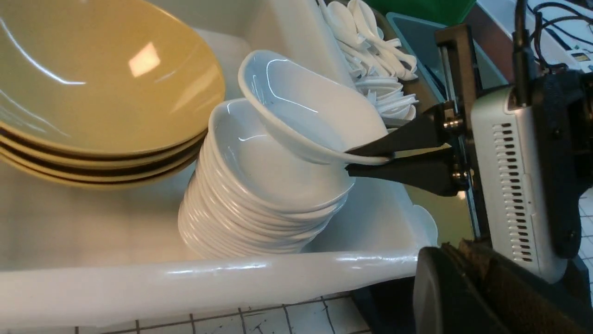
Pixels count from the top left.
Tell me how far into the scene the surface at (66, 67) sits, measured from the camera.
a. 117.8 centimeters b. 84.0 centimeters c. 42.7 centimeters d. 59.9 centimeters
c
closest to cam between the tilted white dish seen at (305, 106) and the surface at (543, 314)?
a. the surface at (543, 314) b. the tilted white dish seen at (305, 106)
a
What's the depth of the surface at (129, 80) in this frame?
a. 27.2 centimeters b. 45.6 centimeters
b
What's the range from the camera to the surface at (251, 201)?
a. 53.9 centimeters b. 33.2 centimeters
b
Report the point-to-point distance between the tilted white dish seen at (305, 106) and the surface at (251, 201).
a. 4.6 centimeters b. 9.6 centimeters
b
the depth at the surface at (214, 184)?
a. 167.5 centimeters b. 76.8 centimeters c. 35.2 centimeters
c
